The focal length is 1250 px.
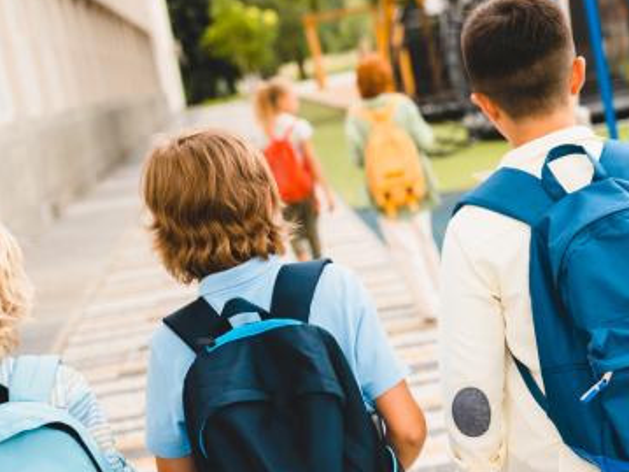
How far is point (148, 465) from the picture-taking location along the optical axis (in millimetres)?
5115

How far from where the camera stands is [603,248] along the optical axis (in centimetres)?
204

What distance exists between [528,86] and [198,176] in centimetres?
64

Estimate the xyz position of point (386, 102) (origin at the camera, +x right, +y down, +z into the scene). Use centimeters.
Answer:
(39, -72, 680)

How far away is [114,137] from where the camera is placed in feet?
89.6

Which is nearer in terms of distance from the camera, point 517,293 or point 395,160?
point 517,293

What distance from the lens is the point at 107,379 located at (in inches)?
266

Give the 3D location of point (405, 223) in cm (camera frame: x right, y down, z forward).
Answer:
(50, -7, 690)

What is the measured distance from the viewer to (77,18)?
85.1 feet

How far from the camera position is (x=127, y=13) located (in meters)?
38.9

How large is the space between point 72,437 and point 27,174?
12949mm

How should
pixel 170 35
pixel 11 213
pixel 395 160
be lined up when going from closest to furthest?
1. pixel 395 160
2. pixel 11 213
3. pixel 170 35

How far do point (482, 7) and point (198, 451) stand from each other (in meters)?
0.97

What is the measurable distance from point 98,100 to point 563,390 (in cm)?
2503

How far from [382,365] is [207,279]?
385 mm

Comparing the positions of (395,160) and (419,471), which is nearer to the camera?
(419,471)

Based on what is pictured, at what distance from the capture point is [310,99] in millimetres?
46113

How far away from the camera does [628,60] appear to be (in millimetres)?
18708

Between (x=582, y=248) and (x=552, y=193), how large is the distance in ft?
0.48

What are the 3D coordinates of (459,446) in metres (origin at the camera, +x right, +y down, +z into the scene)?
(0.26, 0.38, 2.29)

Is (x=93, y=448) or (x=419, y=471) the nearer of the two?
(x=93, y=448)

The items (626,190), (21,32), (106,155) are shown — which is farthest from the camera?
(106,155)

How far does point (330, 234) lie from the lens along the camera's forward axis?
1104 centimetres
